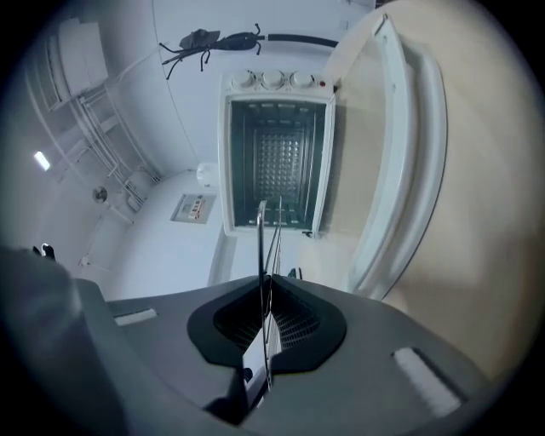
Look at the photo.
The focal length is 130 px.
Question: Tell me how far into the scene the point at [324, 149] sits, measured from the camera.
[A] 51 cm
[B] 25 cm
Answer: B

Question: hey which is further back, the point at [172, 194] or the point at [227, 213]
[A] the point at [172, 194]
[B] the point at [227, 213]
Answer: A

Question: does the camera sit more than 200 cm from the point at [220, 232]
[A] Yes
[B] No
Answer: B

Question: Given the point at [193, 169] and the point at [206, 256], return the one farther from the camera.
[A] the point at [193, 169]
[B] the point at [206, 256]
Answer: A

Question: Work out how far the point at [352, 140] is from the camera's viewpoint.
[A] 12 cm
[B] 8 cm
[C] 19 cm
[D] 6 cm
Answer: C

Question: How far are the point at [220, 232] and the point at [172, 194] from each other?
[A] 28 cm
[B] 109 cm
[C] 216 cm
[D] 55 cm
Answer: B

